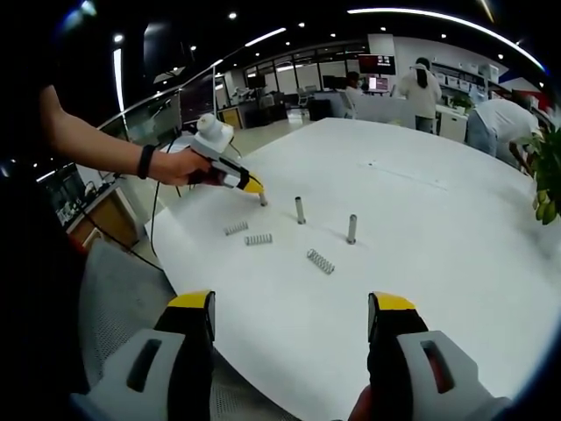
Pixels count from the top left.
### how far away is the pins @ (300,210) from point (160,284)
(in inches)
About 12.9 in, straight-line.

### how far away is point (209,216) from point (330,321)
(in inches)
About 14.6 in, straight-line.

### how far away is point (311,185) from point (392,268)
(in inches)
About 11.4 in, straight-line.

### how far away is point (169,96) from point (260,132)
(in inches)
About 140.1 in, straight-line.

